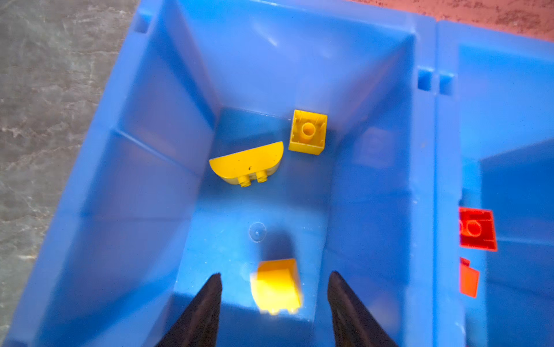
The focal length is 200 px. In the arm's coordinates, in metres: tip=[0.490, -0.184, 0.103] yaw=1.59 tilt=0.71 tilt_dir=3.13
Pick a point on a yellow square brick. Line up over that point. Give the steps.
Yellow square brick: at (308, 132)
Spot straight below the gripper: (270, 256)
Offset right in the picture ≈ 0.034 m
Offset up in the picture ≈ 0.103 m
Picture right, in the arm's axes = (cos(yaw), sin(yaw)) = (cos(1.59), sin(1.59)) = (-0.019, 1.000)
Picture up, in the arm's axes = (-sin(yaw), cos(yaw)) = (-1.000, -0.019)
Move = offset right × picture right + offset up × picture up = 0.034 × (-0.019, 1.000) + 0.103 × (-1.000, -0.019) = (-0.104, 0.032) m
New position = tip + move = (0.490, -0.184) + (-0.104, 0.032) = (0.386, -0.152) m
Length of the move = √((-0.104)² + 0.032²) = 0.109 m
Lined up before the move (within 0.02 m)? 0.109 ≥ 0.02, so no
